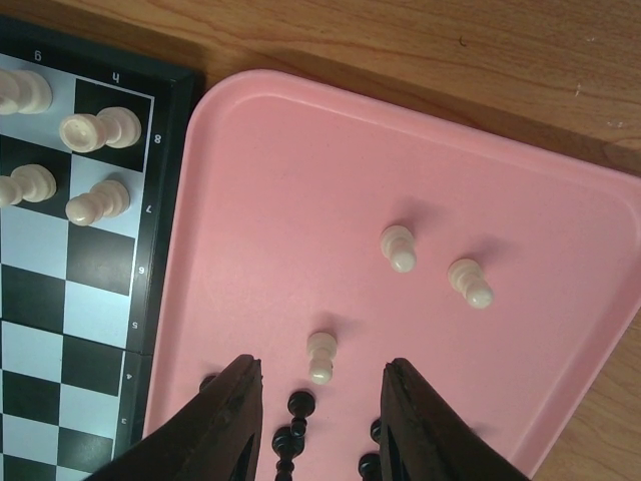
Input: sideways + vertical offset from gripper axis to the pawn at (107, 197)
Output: That's 9.2 cm left and 1.7 cm up.
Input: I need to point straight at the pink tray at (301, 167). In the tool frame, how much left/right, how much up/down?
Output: Move the gripper 1.2 cm left and 2.3 cm up.
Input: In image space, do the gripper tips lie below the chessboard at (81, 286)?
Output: Yes.
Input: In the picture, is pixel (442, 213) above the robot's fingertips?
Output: Yes.
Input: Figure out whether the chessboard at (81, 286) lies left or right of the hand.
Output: Going by the photo, left.
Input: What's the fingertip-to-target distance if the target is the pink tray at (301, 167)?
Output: About 10.8 cm.
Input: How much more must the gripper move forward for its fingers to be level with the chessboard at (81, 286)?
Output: Looks like 8.9 cm.
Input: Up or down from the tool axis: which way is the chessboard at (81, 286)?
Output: Shift down.
